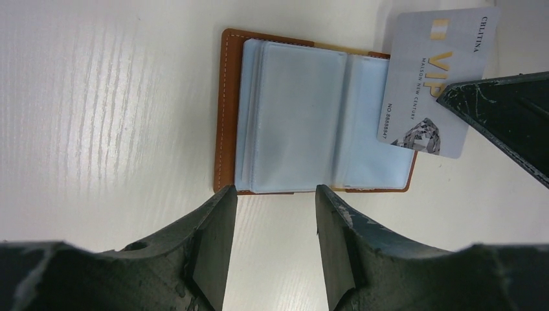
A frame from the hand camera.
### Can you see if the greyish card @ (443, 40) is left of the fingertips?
no

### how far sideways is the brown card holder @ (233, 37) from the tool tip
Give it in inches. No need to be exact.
left 1 in

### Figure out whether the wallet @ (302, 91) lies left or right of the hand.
right

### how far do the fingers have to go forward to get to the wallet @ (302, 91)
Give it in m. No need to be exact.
roughly 0.06 m

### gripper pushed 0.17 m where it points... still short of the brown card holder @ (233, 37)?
no

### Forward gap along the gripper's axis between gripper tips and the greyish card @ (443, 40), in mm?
roughly 77 mm

